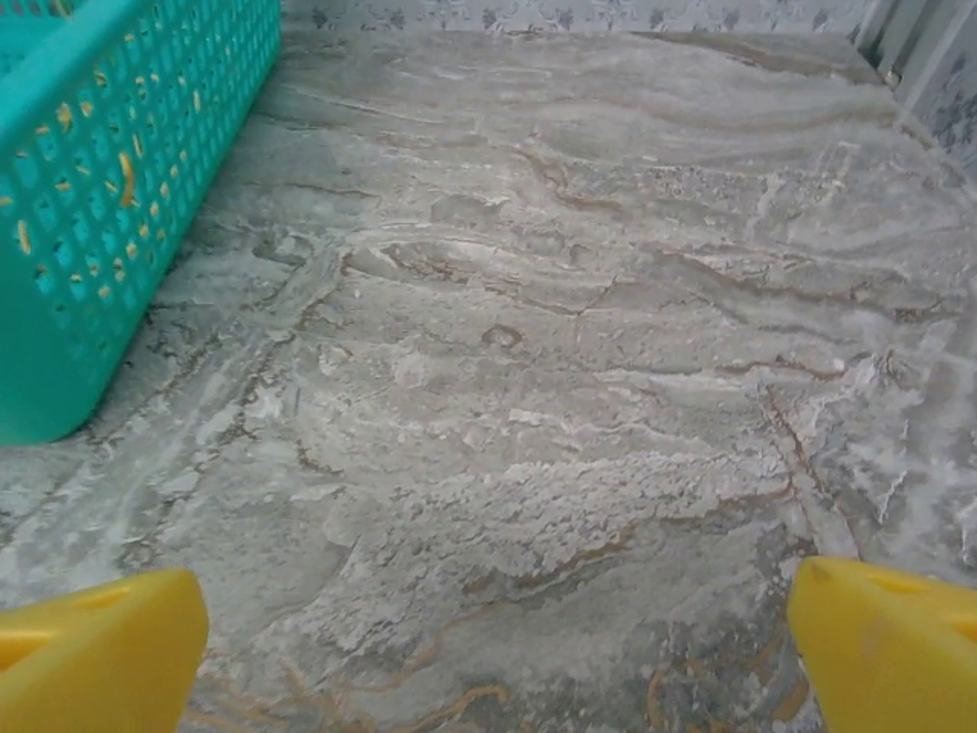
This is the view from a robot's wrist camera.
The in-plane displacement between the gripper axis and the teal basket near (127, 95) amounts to 108mm left and 70mm up.
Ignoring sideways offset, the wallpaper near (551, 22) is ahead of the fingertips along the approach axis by 396mm.
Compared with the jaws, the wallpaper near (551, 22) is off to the right.
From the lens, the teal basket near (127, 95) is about 175mm away.
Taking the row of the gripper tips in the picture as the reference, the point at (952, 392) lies above it.
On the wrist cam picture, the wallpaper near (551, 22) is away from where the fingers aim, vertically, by 113mm up.
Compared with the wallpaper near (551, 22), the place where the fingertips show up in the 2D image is lower.
